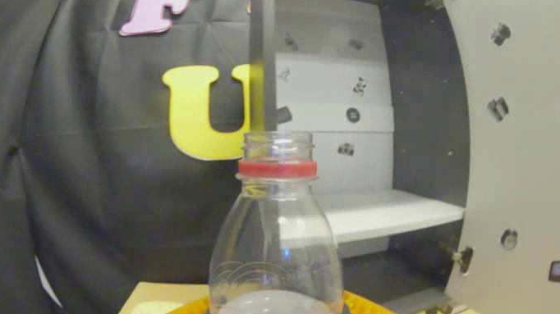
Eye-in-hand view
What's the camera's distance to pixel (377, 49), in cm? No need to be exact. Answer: ~66 cm
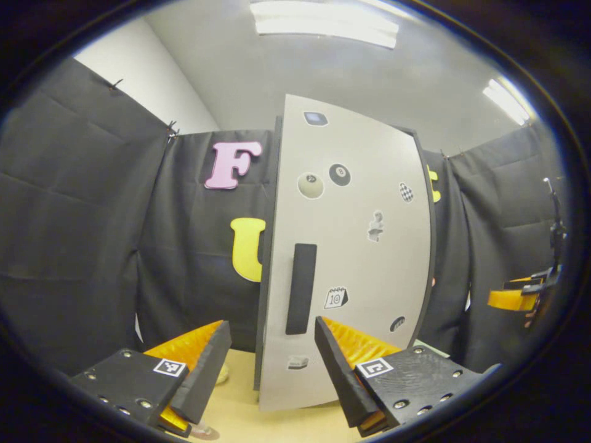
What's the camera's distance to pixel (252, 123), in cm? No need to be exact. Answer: ~255 cm
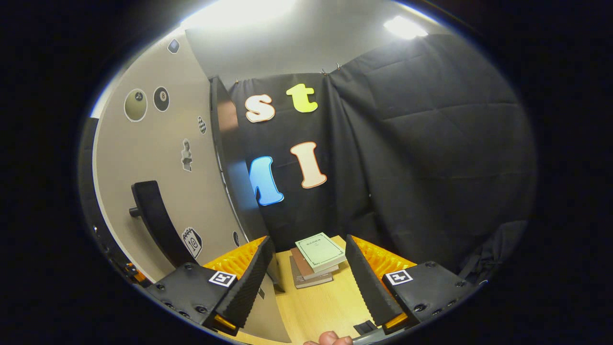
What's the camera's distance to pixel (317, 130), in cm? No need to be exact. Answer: ~97 cm
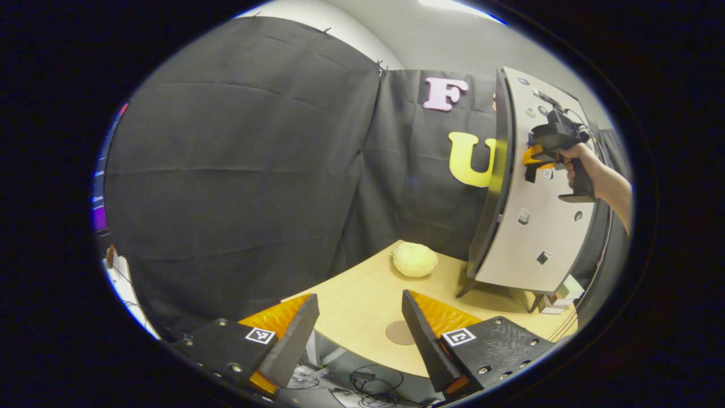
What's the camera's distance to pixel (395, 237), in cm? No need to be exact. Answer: ~93 cm
